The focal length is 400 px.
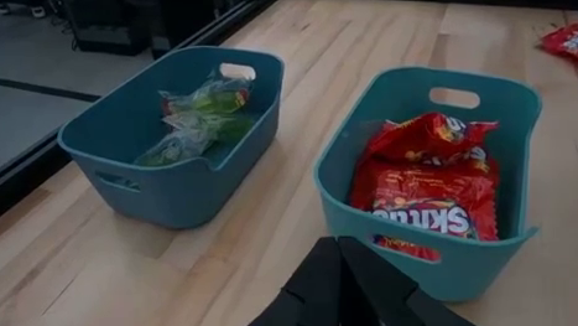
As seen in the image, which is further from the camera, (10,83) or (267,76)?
(10,83)

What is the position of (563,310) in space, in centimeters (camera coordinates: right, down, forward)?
(13.8, 7.4, 19.3)

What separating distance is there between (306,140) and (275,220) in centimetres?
9.1

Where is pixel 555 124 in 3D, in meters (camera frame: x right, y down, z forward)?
(0.215, -0.031, 0.321)

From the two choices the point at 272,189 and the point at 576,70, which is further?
the point at 576,70

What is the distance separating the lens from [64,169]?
1.042 ft

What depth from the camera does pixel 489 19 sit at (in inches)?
20.04

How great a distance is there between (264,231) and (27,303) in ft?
0.455

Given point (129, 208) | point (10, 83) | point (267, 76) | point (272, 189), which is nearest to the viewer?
point (129, 208)

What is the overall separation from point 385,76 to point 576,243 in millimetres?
154

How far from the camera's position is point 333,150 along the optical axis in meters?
0.221

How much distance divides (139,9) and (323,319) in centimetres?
291.6

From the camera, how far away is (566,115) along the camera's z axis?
1.081ft

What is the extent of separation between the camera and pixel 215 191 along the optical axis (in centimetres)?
25.0

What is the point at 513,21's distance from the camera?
1.640 feet

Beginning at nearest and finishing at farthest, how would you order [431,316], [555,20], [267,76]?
[431,316] → [267,76] → [555,20]

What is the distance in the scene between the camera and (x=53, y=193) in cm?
29.5

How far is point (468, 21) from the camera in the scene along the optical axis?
50.7 cm

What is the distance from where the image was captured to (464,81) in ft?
0.882

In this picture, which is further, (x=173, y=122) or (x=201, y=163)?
(x=173, y=122)

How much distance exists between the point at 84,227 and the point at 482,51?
0.420 m

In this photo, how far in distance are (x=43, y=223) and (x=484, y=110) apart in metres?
0.307

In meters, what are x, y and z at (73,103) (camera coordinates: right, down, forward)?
(-1.188, -0.326, 2.242)
